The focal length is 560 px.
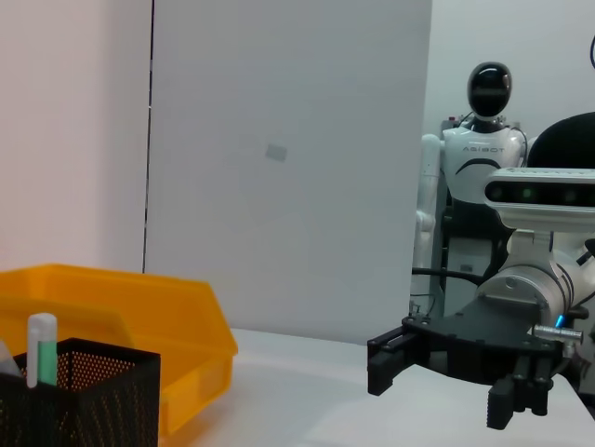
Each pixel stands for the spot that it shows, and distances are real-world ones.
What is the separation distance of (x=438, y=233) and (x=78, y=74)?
195.3 cm

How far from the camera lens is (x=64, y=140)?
67.8 centimetres

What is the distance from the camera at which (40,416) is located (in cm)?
29.4

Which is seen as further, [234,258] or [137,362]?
[234,258]

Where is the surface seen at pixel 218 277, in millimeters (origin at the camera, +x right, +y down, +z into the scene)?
(-106, 76, 832)

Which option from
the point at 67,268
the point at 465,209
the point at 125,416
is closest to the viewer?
the point at 125,416

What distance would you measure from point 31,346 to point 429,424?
1.241 ft

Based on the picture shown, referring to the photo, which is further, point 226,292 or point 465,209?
point 465,209

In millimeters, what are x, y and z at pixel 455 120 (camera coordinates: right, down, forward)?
(687, -440, 2385)

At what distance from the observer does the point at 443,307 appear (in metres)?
2.452

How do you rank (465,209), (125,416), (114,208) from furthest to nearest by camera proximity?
(465,209) → (114,208) → (125,416)

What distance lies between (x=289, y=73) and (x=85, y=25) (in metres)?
0.264

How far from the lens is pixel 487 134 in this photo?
2.138 metres

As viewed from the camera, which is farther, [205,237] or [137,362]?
[205,237]

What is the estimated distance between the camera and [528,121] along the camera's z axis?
2420mm

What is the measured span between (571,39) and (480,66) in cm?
61.0

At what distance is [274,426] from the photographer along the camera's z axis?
50.9cm

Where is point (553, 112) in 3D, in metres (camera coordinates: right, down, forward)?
(1.103, -0.477, 2.404)

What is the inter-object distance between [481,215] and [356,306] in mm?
1632

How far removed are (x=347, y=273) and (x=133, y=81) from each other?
0.401 metres

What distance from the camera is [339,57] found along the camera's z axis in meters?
0.763

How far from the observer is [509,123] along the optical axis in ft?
7.972

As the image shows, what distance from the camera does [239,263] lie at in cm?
82.3
